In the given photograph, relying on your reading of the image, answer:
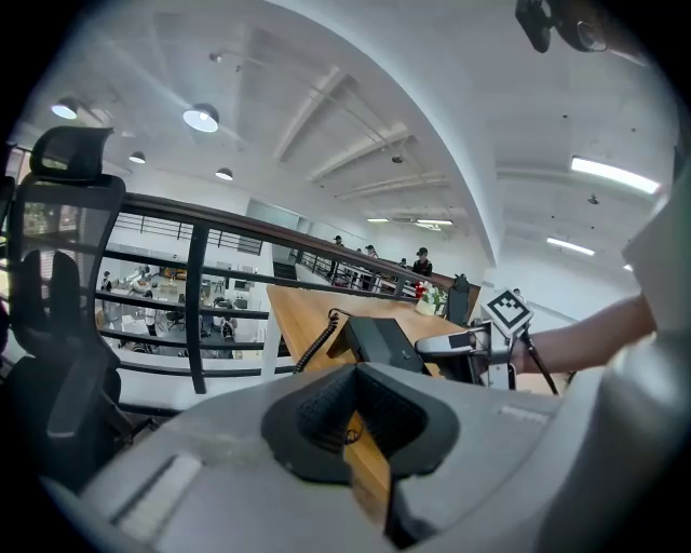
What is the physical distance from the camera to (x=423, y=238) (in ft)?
18.442

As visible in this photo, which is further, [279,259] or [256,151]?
[279,259]

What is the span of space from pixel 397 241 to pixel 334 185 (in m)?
3.213

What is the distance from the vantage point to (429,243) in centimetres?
550.9

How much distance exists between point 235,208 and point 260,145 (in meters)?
2.253

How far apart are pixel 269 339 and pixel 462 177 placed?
7.185ft

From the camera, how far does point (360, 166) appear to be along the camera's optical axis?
3.920 m

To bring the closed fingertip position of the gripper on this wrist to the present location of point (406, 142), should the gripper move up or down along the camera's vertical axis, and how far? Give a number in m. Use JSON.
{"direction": "up", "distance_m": 2.744}

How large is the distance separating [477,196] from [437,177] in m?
1.680

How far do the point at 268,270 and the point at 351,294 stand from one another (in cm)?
350.6

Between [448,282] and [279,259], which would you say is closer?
[448,282]

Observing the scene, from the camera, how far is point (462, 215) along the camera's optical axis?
3.831 m

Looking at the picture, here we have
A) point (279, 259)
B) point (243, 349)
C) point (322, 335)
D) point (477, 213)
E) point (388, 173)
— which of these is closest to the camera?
point (322, 335)

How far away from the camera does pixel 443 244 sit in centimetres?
521.4

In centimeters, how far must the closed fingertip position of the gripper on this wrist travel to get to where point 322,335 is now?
18.8

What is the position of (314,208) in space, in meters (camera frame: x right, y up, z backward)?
(-1.293, 2.786, -6.008)

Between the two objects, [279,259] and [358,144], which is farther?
[279,259]

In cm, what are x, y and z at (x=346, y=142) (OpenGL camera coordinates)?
(-4.4, 329.2, -320.5)

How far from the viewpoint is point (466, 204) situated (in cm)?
182.3

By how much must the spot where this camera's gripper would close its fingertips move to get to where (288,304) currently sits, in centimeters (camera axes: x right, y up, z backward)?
(-21.1, -2.9, -43.0)

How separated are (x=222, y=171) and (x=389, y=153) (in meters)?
4.341

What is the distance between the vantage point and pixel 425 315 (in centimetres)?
94.5

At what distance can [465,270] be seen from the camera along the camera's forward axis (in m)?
4.711

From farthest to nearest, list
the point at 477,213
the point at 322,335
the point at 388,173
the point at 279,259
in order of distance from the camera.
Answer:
1. the point at 279,259
2. the point at 388,173
3. the point at 477,213
4. the point at 322,335

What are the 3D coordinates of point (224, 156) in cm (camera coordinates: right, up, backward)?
(-399.0, 401.1, -375.1)

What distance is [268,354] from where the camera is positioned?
2.071 feet

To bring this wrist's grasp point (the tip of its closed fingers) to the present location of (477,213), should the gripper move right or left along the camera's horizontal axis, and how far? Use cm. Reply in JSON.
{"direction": "right", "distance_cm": 186.8}
